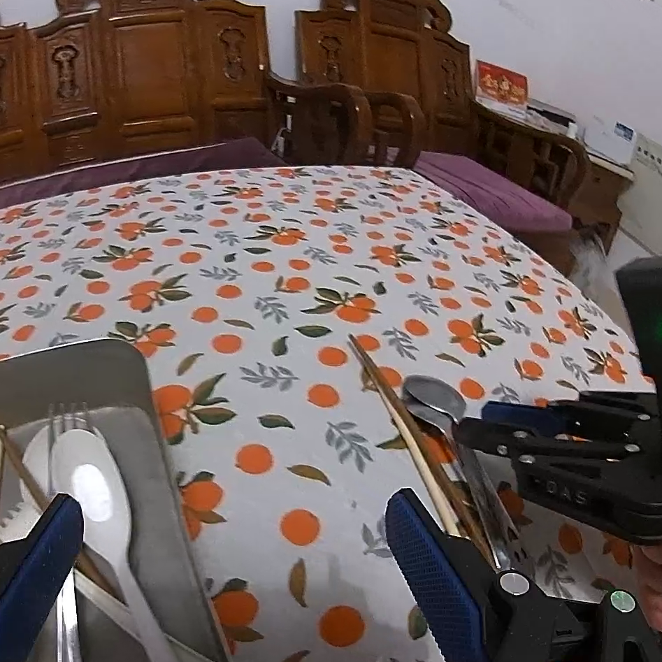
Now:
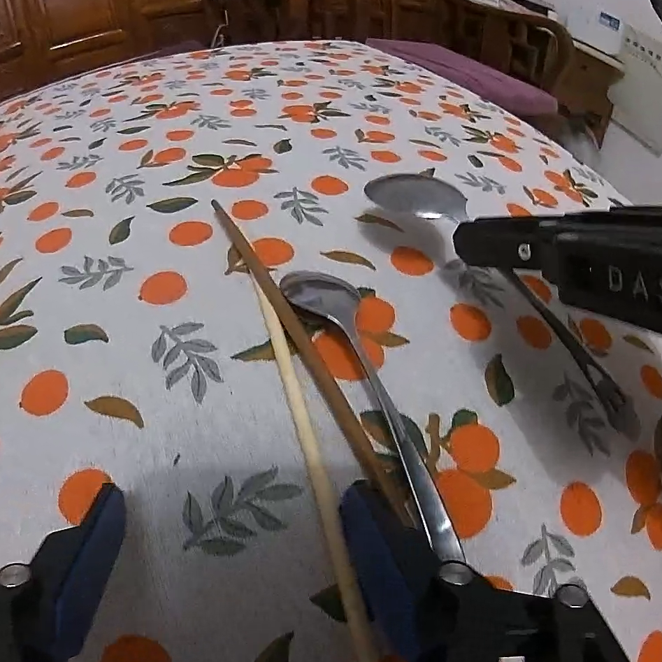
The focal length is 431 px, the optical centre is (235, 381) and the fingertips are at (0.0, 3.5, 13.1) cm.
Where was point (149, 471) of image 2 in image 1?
[337, 511]
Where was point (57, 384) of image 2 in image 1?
[263, 454]
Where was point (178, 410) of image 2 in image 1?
[350, 476]
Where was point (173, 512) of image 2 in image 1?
[355, 534]
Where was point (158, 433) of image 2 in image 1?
[340, 489]
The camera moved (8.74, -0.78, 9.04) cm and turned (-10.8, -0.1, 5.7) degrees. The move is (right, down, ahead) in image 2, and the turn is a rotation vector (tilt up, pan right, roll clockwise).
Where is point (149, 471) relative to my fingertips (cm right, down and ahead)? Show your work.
In image 1: (337, 511)
Lens distortion: small
With the camera's turn undone = (337, 511) rotated by (10.8, 0.1, -5.7) degrees = (342, 416)
Shift in x = 342 - 149 = 193 px
Pixels from centre = 342 - 235 = 107 px
Depth = (focal length × move right - pixels from centre × move ahead) / shift = (431 × 8.74 - 107 × 9.04) / 193 = (3766.94 - 967.28) / 193 = 2799.66 / 193 = 14.5 cm
Right of the camera = (x - centre x) × depth / focal length = (149 - 235) × 14.5 / 431 = -2.9 cm
Down from the camera = (y - centre y) × depth / focal length = (471 - 381) × 14.5 / 431 = 3.0 cm
Offset = (right, down, depth) - fingertips = (-2.9, 3.0, 14.5) - (0.0, 3.5, 13.1) = (-2.9, -0.5, 1.4) cm
Between the fingers? no
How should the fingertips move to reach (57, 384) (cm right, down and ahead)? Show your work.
In image 1: (263, 454)
Lens distortion: small
With the camera's turn undone = (263, 454) rotated by (10.8, 0.1, -5.7) degrees = (266, 369)
Shift in x = 266 - 57 = 209 px
Pixels from centre = 266 - 235 = 31 px
Depth = (focal length × move right - pixels from centre × move ahead) / shift = (431 × 8.74 - 31 × 9.04) / 209 = (3766.94 - 280.24) / 209 = 3486.7 / 209 = 16.7 cm
Right of the camera ≈ -7.3 cm
Down from the camera ≈ 0.1 cm
Offset = (right, down, depth) - fingertips = (-7.3, 0.1, 16.7) - (0.0, 3.5, 13.1) = (-7.3, -3.4, 3.6) cm
Between the fingers? no
